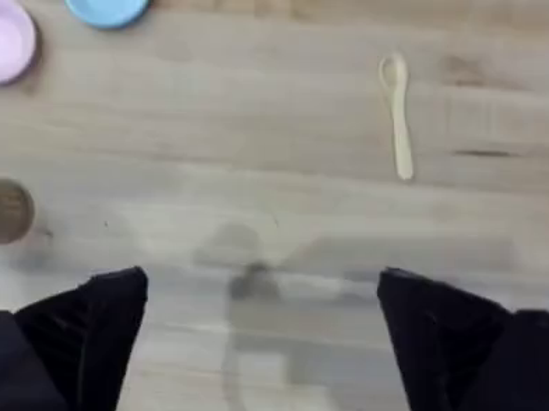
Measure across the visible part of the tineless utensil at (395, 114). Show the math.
True span ~ 11.0 cm
Opposite edges: (392, 53), (400, 178)
Span in pixels = sqrt((400 - 392)**2 + (178 - 53)**2) = 125 px
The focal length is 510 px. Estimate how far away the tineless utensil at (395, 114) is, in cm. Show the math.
Depth = focal length * true span / span in pixels = 510 * 11.0 / 125 = 44.9 cm
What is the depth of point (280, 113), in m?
0.449
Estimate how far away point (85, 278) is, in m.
0.451
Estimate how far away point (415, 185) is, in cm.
44.5
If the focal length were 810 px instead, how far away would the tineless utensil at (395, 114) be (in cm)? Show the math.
Depth = focal length * true span / span in pixels = 810 * 11.0 / 125 = 71.3 cm
